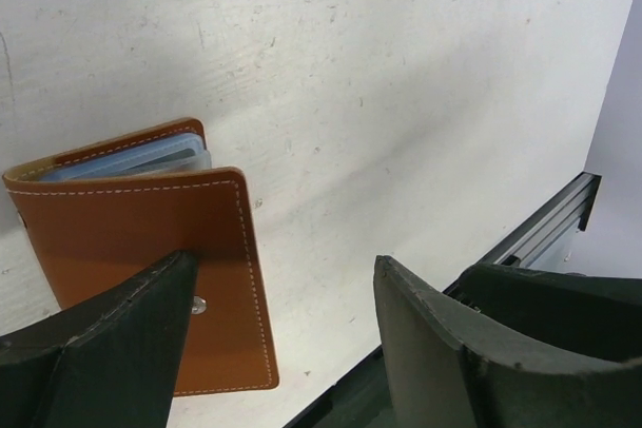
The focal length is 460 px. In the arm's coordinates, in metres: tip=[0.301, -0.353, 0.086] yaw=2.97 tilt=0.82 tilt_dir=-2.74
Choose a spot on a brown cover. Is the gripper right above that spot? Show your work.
Brown cover: pixel (105, 226)
Where the gripper would land: (266, 252)
Gap right in the picture ≈ -0.041 m
Gap up in the picture ≈ 0.012 m
Picture right, in the arm's axes = (cos(yaw), sin(yaw)) = (cos(2.97), sin(2.97)) = (-0.985, 0.171)
Picture up, in the arm's axes = (-sin(yaw), cos(yaw)) = (-0.171, -0.985)
Move = gap right × picture right + gap up × picture up = -0.041 × (-0.985, 0.171) + 0.012 × (-0.171, -0.985) = (0.038, -0.019) m
Goal = tip + move = (0.301, -0.353) + (0.038, -0.019) = (0.339, -0.372) m
Distance to move = √(0.038² + (-0.019)²) = 0.042 m
Lined up (within 0.02 m)? 0.042 ≥ 0.02, so no
